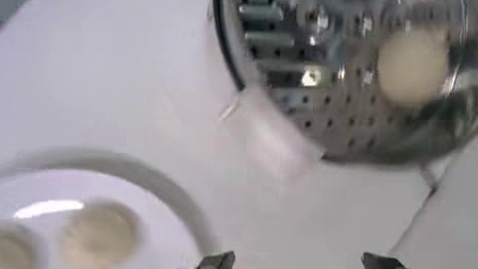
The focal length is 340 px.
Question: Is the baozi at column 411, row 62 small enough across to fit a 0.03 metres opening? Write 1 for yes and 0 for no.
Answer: 0

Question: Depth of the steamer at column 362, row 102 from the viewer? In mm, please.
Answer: around 355 millimetres

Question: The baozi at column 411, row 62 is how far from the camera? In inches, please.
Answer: around 13.1 inches

